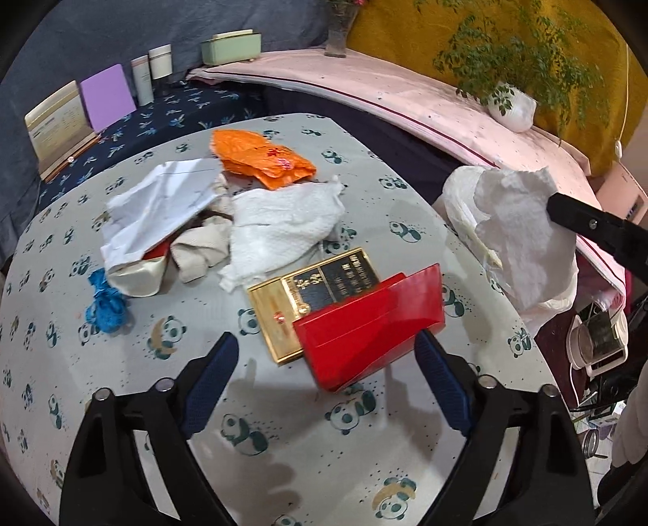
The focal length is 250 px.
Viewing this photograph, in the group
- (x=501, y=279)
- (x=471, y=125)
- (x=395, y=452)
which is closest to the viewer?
(x=395, y=452)

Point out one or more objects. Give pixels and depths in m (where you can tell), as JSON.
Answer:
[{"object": "purple card", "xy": [107, 96]}, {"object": "orange bag", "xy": [259, 158], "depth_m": 0.221}, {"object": "blue scrap", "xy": [107, 304]}, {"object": "white paper towel", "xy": [283, 226], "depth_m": 0.194}, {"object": "panda-print table", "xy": [283, 445], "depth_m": 0.123}, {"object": "red box", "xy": [368, 323], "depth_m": 0.133}]

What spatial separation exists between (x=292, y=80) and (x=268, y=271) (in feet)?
1.621

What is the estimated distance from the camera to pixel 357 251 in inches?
7.48

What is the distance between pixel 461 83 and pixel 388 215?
0.579 meters

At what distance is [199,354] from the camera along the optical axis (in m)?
0.151

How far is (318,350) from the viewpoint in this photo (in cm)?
12.6

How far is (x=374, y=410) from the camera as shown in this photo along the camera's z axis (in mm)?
142

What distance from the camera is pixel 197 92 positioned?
595 mm

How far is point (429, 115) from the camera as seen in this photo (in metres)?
0.361

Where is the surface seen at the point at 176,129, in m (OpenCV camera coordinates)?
(-0.362, -0.326, 0.466)

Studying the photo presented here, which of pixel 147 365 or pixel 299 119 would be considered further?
pixel 299 119

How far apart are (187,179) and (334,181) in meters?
0.133

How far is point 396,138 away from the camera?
1.709 ft

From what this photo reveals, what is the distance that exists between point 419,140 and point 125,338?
23.55 inches

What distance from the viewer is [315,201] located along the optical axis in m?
0.216

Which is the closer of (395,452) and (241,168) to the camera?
(395,452)

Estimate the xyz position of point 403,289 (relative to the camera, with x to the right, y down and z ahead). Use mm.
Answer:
(44, 15, 134)
